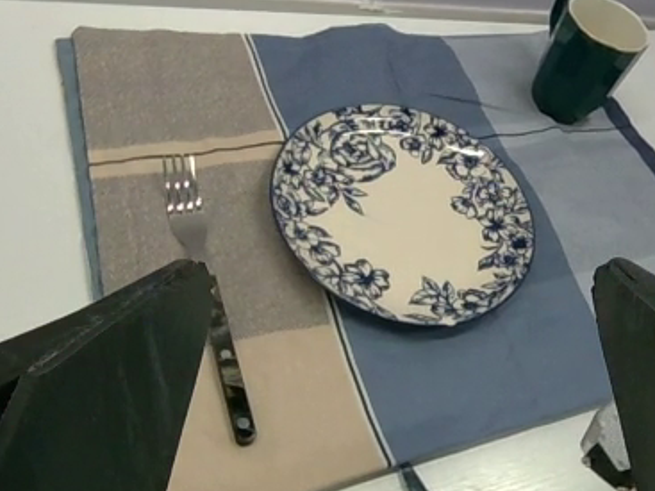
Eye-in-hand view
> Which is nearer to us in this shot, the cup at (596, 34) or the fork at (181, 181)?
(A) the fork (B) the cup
(A) the fork
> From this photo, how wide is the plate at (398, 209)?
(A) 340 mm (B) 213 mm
(B) 213 mm
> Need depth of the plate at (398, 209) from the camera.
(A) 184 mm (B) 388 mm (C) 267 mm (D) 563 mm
(D) 563 mm
